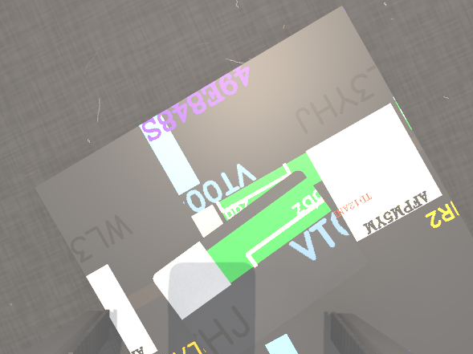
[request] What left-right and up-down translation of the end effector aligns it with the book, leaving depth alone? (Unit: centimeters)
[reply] right by 1.0 cm, up by 7.3 cm
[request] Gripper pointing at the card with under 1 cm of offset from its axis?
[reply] no
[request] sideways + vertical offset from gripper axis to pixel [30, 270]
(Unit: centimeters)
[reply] left by 9.7 cm, up by 1.6 cm
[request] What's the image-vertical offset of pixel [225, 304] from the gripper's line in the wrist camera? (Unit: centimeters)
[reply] up by 0.5 cm
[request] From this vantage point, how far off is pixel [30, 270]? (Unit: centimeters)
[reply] roughly 15.4 cm
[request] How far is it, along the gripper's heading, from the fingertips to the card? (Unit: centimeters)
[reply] roughly 0.9 cm
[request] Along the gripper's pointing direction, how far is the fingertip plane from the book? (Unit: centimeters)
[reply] roughly 1.0 cm
